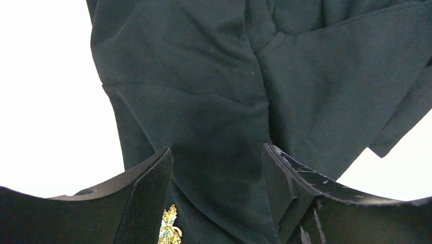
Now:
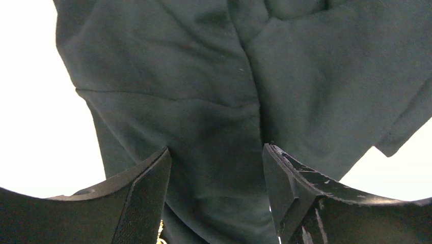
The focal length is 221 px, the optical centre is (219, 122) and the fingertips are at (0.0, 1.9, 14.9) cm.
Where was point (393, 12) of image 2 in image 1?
[379, 30]
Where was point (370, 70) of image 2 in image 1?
[363, 77]
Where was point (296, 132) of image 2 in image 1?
[301, 127]
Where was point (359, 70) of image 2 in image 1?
[353, 77]
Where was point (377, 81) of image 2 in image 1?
[369, 86]
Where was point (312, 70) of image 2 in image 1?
[313, 75]
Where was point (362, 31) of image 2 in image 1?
[355, 45]
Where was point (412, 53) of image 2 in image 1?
[396, 64]
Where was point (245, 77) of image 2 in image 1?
[256, 79]
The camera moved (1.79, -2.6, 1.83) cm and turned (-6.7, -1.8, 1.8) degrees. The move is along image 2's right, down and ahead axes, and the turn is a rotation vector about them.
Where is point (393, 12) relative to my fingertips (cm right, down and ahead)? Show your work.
In image 1: (379, 30)
Lens distortion: small
Without the rotation = (379, 30) rotated by (6.7, 1.8, -1.8) degrees = (396, -10)
Disparity in y = -10 - 12 = -22 px
Pixels from centre = -10 - 122 = -132 px
Depth = (focal length × move down - pixels from centre × move ahead) / disparity = (221 × (-2.6) - (-132) × 1.83) / (-22) = (-574.6 - (-241.56)) / (-22) = -333.04 / (-22) = 15.1 cm
Right of the camera = (x - centre x) × depth / focal length = (393 - 219) × 15.1 / 221 = 11.9 cm
Down from the camera = (y - centre y) × depth / focal length = (12 - 122) × 15.1 / 221 = -7.5 cm
Offset = (right, down, depth) - fingertips = (11.9, -7.5, 15.1) - (0.0, 1.9, 14.9) = (11.9, -9.4, 0.2) cm
Between the fingers? no
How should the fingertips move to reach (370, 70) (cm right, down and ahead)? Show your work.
In image 1: (363, 77)
Lens distortion: small
Without the rotation = (363, 77) rotated by (6.7, 1.8, -1.8) degrees = (376, 43)
Disparity in y = 43 - 70 = -27 px
Pixels from centre = 43 - 122 = -79 px
Depth = (focal length × move down - pixels from centre × move ahead) / disparity = (221 × (-2.6) - (-79) × 1.83) / (-27) = (-574.6 - (-144.57)) / (-27) = -430.03 / (-27) = 15.9 cm
Right of the camera = (x - centre x) × depth / focal length = (370 - 219) × 15.9 / 221 = 10.9 cm
Down from the camera = (y - centre y) × depth / focal length = (70 - 122) × 15.9 / 221 = -3.7 cm
Offset = (right, down, depth) - fingertips = (10.9, -3.7, 15.9) - (0.0, 1.9, 14.9) = (10.9, -5.6, 1.0) cm
Between the fingers? no
